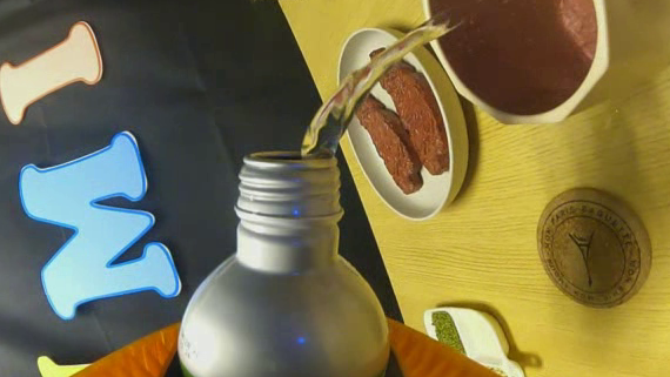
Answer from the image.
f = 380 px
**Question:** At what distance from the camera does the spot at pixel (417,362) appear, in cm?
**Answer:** I'd estimate 10.7 cm.

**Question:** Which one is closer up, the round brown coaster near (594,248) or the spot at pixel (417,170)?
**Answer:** The round brown coaster near (594,248) is closer to the camera.

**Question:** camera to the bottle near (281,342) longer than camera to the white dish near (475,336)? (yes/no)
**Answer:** no

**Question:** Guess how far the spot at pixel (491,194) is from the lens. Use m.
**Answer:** Somewhere near 0.261 m.

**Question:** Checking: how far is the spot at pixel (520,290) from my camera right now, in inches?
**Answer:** About 10.4 in from the camera.

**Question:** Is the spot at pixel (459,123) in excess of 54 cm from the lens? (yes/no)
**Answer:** no

